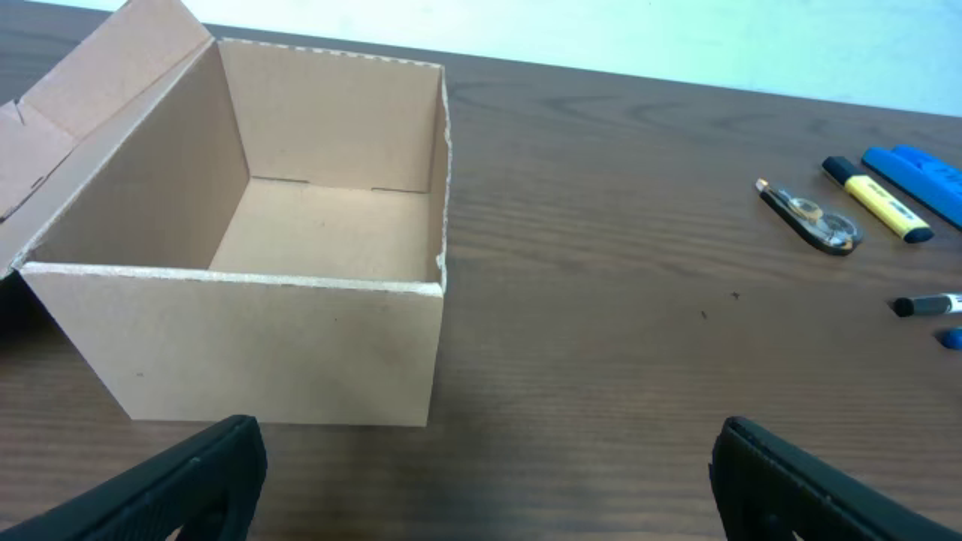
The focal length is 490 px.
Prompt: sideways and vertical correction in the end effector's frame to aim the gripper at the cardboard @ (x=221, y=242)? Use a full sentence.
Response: To center the cardboard @ (x=221, y=242) on the tool axis, the gripper moves 16.5 cm to the left and 4.6 cm down.

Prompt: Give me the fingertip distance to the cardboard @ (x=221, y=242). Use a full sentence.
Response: The cardboard @ (x=221, y=242) lies roughly 27.2 cm from the fingertips.

